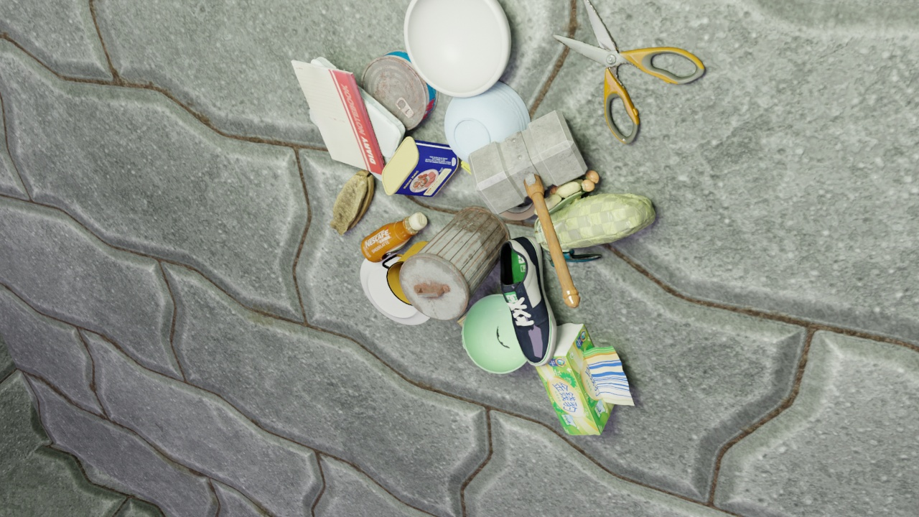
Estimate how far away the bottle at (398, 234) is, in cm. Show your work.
Endpoints: (363, 255), (425, 215)
Physical size ≈ 14.6 cm
Size in the image = √((425 - 363)² + (255 - 215)²) = 74 px
Focal length ≈ 660 px
Distance from the camera = focal length × physical size / size in the image = 660 × 14.6 / 74 = 130.2 cm
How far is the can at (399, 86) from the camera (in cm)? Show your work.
Endpoints: (370, 62), (426, 118)
Physical size ≈ 13.5 cm
Size in the image = √((426 - 370)² + (118 - 62)²) = 79 px
Distance from the camera = focal length × physical size / size in the image = 660 × 13.5 / 79 = 112.8 cm
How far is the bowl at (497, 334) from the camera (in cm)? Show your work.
Endpoints: (481, 298), (507, 373)
Physical size ≈ 15.5 cm
Size in the image = √((507 - 481)² + (373 - 298)²) = 79 px
Distance from the camera = focal length × physical size / size in the image = 660 × 15.5 / 79 = 129.5 cm
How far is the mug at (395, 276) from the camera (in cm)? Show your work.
Endpoints: (423, 241), (406, 304)
Physical size ≈ 12.9 cm
Size in the image = √((423 - 406)² + (304 - 241)²) = 65 px
Distance from the camera = focal length × physical size / size in the image = 660 × 12.9 / 65 = 131.0 cm
